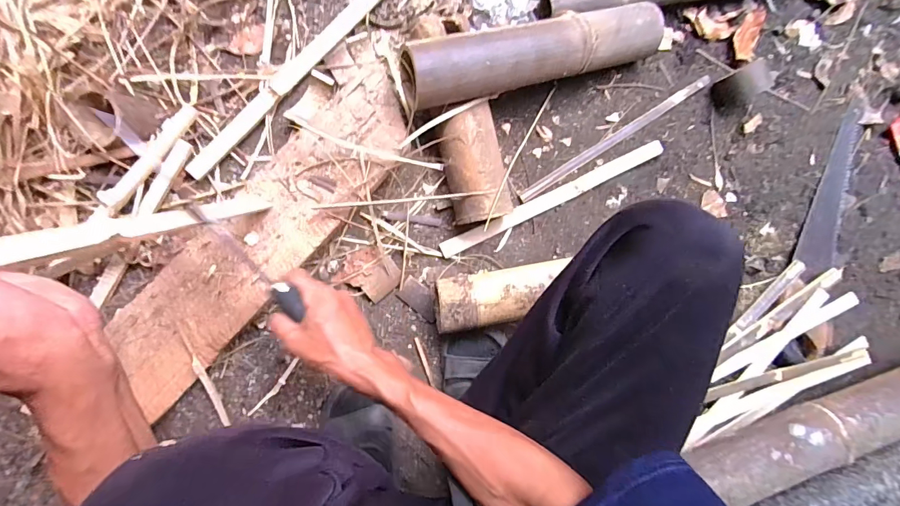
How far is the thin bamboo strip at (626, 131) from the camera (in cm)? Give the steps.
Edge pixels: (520, 199), (710, 78)
True span ~ 36.2 cm
Span in pixels = sqrt((710 - 520)**2 + (199 - 78)**2) = 225 px
Focal length ~ 420 px
Distance from the camera = focal length * true span / span in pixels = 420 * 36.2 / 225 = 67.6 cm
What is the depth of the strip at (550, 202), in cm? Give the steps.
Edge pixels: (440, 252), (662, 146)
True span ~ 38.1 cm
Span in pixels = sqrt((662 - 440)**2 + (252 - 146)**2) = 246 px
Distance from the camera = focal length * true span / span in pixels = 420 * 38.1 / 246 = 65.0 cm
